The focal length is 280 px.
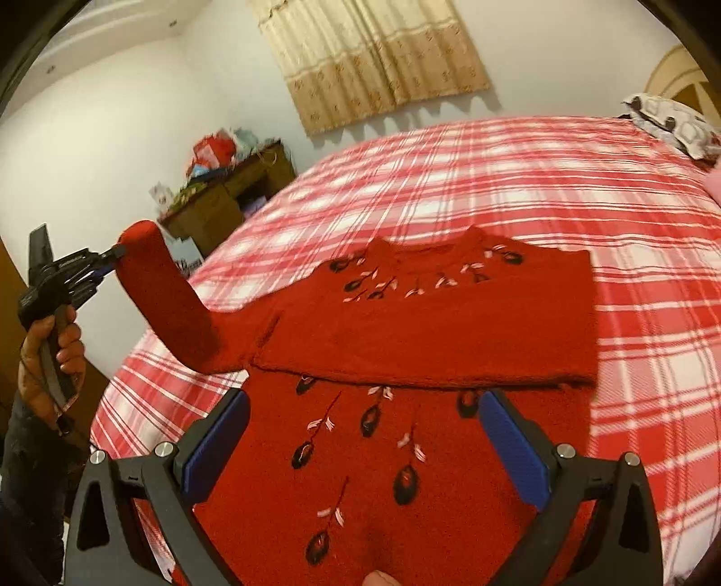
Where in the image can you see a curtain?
[373,59]

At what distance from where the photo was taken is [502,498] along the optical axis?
0.136 meters

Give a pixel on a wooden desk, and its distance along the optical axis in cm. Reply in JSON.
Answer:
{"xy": [235, 189], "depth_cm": 177.8}

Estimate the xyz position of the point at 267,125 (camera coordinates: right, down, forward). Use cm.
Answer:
(-89.5, -172.4, 203.6)

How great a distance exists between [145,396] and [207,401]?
21.1 cm

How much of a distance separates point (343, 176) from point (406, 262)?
1.973 ft

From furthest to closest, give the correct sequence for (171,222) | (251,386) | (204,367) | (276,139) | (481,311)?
1. (276,139)
2. (171,222)
3. (204,367)
4. (251,386)
5. (481,311)

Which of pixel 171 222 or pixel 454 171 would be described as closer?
pixel 454 171

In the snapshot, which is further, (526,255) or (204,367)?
(204,367)

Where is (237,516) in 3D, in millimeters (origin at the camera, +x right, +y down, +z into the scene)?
(-122, 199, 190)

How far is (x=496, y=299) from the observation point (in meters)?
0.261

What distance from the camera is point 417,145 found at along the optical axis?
0.835 metres

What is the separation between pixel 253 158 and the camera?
188.7 centimetres

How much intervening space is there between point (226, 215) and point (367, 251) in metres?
1.749

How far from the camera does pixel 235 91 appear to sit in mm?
1789

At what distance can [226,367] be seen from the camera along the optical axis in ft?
1.163

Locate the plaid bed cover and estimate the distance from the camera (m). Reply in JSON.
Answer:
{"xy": [586, 189], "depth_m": 0.331}

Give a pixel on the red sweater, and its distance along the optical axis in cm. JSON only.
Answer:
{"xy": [405, 325], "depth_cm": 28.7}

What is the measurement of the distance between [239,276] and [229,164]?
1793 millimetres

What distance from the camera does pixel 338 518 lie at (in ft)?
0.551

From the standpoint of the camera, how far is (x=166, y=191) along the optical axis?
5.126 feet
